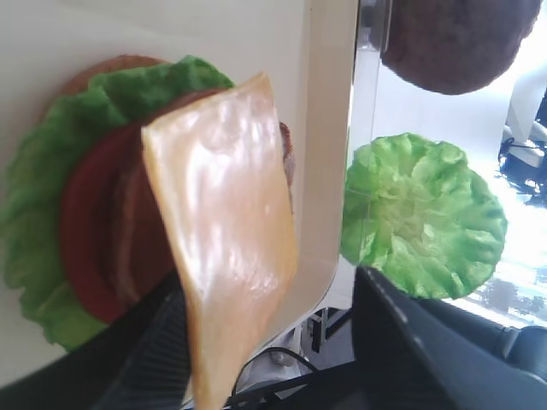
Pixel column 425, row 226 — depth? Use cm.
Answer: Depth: 28.3cm.
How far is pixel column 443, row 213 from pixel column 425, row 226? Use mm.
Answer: I'd say 15mm.
